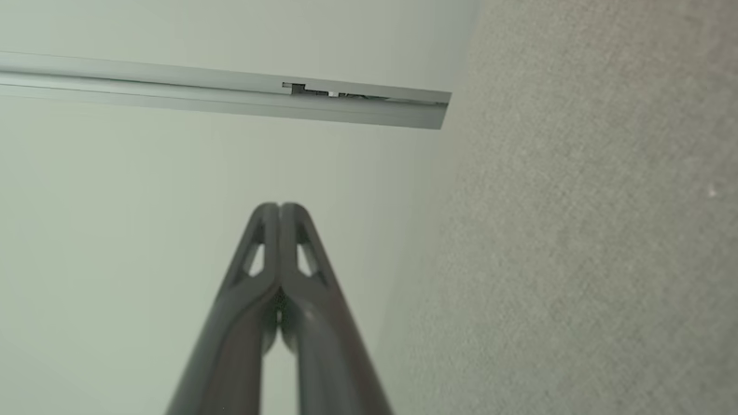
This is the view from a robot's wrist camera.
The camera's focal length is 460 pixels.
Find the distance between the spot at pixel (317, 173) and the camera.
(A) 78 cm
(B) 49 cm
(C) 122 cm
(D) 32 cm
(A)
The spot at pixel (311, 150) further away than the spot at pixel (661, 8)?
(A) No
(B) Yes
(B)
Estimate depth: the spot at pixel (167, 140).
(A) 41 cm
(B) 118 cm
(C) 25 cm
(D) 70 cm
(D)
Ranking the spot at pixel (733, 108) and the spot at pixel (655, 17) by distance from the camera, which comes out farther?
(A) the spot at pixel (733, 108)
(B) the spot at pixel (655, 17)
(B)
